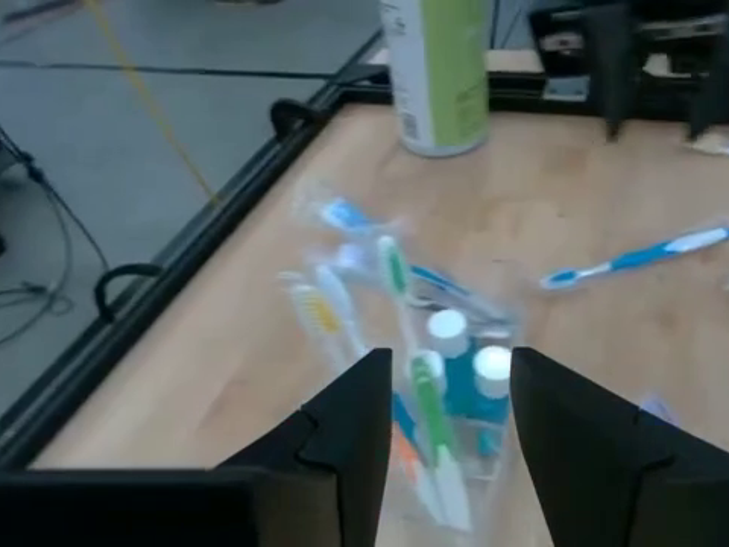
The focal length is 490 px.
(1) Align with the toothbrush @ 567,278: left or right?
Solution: right
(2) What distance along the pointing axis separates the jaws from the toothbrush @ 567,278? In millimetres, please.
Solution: 298
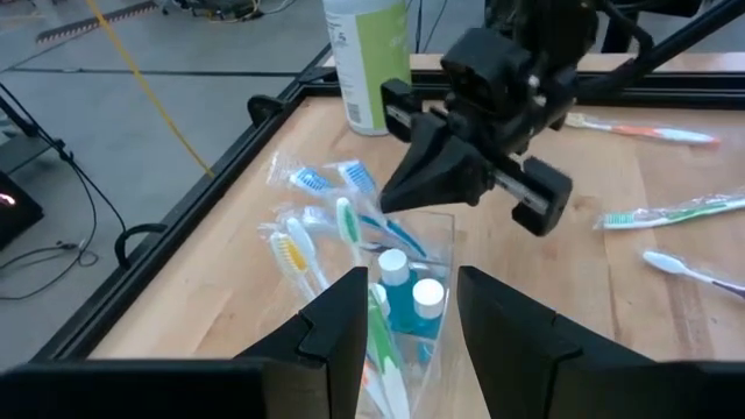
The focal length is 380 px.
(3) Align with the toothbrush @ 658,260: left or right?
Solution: right
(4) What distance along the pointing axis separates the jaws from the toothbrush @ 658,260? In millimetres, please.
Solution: 223
